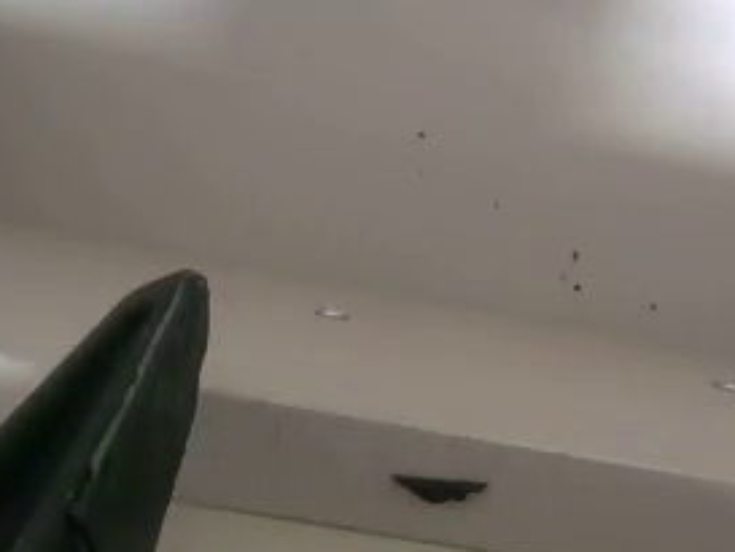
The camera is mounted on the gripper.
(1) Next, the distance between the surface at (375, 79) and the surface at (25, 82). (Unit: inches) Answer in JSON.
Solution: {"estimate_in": 3.9}
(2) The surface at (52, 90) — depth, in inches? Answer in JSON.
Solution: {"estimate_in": 10.7}
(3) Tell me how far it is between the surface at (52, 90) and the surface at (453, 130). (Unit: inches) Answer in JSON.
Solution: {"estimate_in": 4.6}
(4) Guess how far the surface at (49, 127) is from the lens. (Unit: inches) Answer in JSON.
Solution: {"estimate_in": 10.7}
